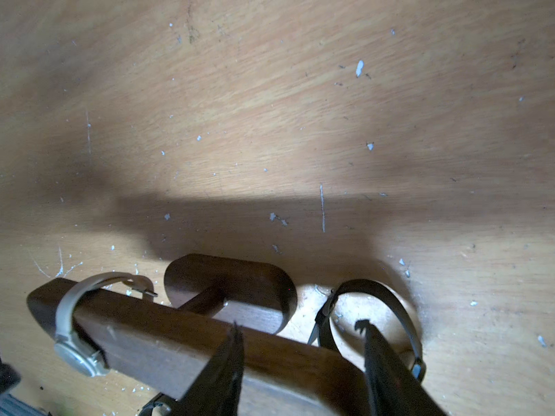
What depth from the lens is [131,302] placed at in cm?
14.8

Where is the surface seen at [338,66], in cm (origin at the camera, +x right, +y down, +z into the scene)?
(3.9, -8.4, 14.4)

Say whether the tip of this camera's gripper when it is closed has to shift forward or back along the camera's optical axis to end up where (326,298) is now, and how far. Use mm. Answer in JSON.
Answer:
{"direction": "forward", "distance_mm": 75}

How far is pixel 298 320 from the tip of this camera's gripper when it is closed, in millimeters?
95

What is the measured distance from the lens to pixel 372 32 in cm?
13.2

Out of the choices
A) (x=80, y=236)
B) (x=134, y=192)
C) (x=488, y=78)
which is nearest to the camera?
(x=488, y=78)

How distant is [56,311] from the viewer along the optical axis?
158 millimetres

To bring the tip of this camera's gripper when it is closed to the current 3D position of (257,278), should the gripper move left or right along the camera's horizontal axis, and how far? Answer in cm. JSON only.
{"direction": "left", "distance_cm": 2.3}

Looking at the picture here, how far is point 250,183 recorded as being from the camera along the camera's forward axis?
0.614ft

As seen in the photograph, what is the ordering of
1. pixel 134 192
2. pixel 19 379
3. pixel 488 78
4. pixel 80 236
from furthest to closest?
pixel 19 379, pixel 80 236, pixel 134 192, pixel 488 78

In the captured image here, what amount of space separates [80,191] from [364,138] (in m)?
0.333

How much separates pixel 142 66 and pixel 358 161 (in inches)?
8.42

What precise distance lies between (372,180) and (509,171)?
0.226ft

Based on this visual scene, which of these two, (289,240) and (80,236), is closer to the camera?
(289,240)

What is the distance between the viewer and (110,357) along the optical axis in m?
0.154

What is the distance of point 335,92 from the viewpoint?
0.482ft

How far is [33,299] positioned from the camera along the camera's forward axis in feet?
0.608

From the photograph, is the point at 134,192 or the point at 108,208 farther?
the point at 108,208

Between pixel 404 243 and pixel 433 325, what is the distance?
51mm

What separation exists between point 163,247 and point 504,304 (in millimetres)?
273

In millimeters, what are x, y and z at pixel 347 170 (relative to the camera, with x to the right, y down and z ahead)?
(47, -23, 150)

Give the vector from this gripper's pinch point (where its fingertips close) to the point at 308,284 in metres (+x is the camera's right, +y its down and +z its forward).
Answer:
(0.015, 0.004, 0.080)

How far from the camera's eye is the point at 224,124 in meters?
0.191

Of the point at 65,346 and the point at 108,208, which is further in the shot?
the point at 108,208

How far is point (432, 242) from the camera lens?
0.132 m

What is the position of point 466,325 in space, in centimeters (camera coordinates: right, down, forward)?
(11.3, 6.6, 13.0)

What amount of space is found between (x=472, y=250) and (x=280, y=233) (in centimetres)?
12.2
